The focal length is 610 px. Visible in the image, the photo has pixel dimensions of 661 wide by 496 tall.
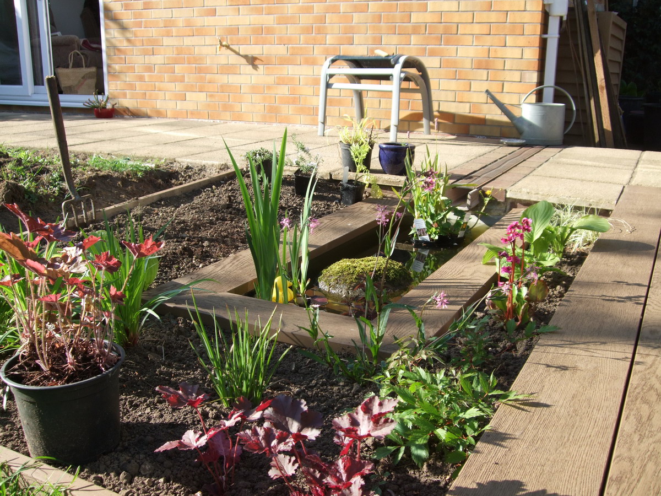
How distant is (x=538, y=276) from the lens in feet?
6.90

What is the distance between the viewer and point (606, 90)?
5449 mm

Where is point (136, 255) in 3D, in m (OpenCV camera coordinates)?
(-0.43, 0.02, 1.36)

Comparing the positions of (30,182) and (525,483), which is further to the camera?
(30,182)

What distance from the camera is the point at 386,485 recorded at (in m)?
1.28

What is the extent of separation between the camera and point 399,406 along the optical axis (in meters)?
1.45

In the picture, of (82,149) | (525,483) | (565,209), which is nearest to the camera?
(525,483)

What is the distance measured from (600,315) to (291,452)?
1065 mm

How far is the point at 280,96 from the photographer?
649 cm

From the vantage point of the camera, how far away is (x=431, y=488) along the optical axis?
128 centimetres

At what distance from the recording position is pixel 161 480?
1270 millimetres

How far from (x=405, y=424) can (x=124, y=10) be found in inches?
274

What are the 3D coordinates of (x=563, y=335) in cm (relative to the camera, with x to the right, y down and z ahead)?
(67, 25, 175)

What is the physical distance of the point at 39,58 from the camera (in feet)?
27.0

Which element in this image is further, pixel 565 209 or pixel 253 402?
pixel 565 209

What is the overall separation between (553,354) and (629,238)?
48.0 inches

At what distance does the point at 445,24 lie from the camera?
219 inches

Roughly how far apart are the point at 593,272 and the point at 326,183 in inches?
76.2

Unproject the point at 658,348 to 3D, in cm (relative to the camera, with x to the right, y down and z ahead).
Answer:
(89, 27, 166)

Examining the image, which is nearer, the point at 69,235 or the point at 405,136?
the point at 69,235

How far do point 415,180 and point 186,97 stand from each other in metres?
4.85

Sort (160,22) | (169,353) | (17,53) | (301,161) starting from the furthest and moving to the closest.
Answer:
(17,53) → (160,22) → (301,161) → (169,353)

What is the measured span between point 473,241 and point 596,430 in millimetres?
1486
